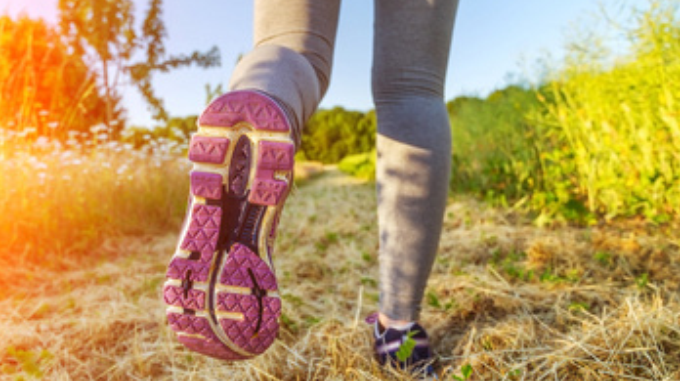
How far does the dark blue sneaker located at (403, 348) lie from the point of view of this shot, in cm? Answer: 77.1 cm
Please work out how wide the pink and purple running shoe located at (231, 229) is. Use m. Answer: 0.089 m
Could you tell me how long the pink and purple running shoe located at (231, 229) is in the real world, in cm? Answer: 26.4 cm
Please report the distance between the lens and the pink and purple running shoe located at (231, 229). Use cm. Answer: 58.5 cm
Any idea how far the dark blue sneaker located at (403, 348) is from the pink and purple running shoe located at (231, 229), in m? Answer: 0.331 m
